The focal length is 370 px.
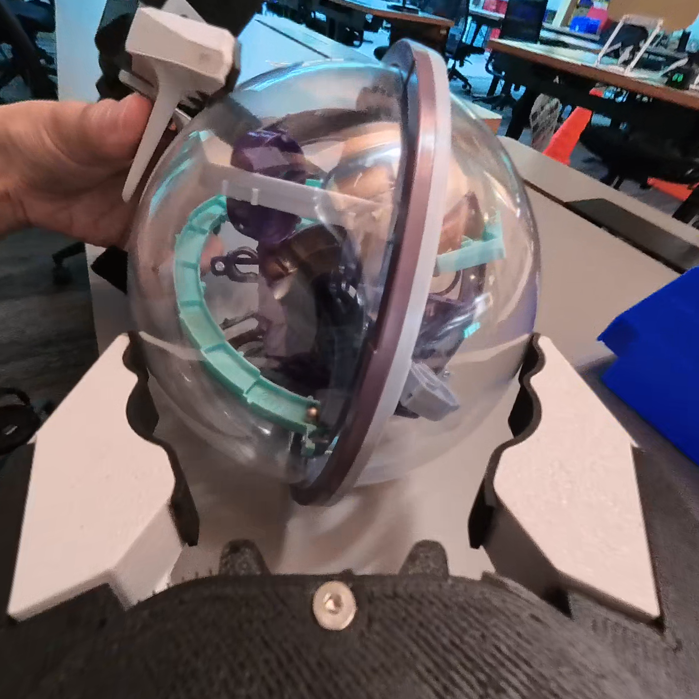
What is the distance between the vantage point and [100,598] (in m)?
0.052

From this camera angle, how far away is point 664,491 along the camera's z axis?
7.2 centimetres

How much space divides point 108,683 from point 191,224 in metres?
0.100

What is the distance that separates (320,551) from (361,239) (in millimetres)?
141

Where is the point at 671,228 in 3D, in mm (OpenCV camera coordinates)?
(455, -172, 542)

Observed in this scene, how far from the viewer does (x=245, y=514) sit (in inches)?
6.71

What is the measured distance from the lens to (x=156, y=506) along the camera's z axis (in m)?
0.064

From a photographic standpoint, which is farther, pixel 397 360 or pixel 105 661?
pixel 397 360

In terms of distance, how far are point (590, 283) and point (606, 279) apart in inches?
1.12

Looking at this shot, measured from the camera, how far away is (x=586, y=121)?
9.966 feet

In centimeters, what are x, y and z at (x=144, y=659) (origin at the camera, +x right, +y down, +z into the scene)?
(-2.5, 3.8, 4.3)

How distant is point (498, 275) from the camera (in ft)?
0.350

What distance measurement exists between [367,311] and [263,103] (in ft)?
0.239

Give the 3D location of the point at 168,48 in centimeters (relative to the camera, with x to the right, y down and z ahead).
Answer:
(-5.0, -8.3, 9.8)

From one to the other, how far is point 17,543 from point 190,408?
0.056m

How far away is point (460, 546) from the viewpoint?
0.588ft

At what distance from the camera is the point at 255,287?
0.329 ft

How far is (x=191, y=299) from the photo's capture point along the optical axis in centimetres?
10.3

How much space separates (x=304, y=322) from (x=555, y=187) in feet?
2.085

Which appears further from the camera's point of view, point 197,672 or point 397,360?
point 397,360
